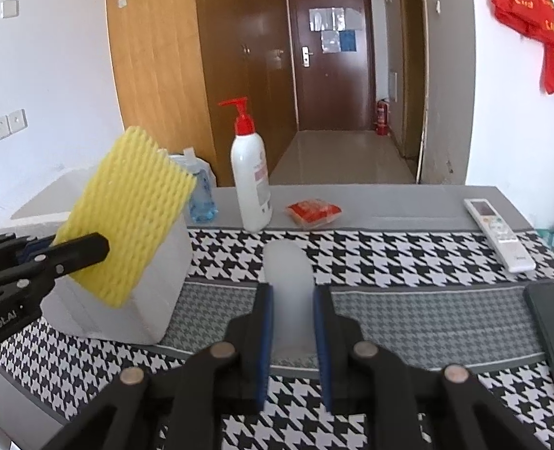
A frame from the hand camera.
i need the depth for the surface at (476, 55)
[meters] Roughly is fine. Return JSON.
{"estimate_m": 0.90}
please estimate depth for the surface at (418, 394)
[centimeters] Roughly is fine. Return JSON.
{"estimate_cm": 6}
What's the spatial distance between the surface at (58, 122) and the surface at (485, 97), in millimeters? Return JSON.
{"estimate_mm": 1943}
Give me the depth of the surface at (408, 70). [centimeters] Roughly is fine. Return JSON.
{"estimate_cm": 222}
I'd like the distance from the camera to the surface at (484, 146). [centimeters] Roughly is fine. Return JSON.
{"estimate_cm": 109}
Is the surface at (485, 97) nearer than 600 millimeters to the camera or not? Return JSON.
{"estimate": false}
